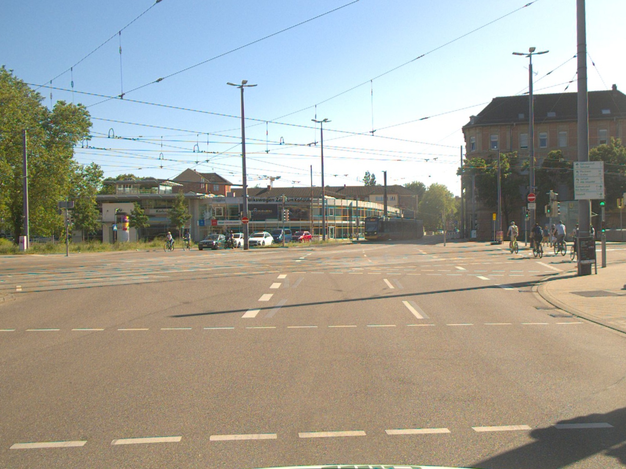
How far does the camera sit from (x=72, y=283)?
1955 cm

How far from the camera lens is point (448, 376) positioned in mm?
6796

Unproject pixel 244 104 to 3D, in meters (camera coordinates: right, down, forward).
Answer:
(-5.93, -10.79, 55.09)

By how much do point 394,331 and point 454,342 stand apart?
1.30 meters

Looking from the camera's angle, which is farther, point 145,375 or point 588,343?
point 588,343

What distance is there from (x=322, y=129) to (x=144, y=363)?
7021 centimetres

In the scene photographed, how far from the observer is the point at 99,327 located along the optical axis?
10.7 metres

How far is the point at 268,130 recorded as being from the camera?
33369mm

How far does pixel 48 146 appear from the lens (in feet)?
259

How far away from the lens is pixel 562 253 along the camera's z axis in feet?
116

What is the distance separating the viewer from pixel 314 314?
12.2 metres

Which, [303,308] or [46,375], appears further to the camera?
[303,308]

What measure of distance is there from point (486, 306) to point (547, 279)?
7557 mm

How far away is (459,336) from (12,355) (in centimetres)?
626

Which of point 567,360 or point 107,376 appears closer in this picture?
point 107,376

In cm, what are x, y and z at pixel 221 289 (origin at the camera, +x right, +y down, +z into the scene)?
(-250, 143, 1744)

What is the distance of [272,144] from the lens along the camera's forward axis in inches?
1179

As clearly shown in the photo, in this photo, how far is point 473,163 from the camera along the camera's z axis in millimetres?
78793

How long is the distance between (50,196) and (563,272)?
62502 millimetres

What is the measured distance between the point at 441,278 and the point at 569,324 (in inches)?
382

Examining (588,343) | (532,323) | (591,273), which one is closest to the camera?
(588,343)

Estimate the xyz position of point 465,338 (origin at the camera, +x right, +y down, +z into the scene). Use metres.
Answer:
(2.34, 1.52, 9.59)

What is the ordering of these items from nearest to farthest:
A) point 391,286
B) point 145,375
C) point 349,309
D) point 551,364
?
point 145,375 → point 551,364 → point 349,309 → point 391,286
